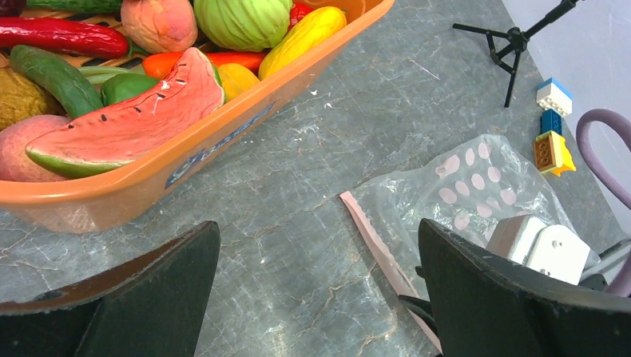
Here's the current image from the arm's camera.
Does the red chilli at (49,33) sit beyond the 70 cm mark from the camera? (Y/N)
N
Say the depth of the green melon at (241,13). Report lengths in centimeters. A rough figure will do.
~31 cm
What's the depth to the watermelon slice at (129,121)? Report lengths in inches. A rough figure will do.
~9 in
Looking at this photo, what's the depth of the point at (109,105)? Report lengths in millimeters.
~248 mm
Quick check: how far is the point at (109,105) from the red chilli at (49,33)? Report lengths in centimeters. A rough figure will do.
~11 cm
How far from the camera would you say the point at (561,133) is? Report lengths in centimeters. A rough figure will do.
~65 cm
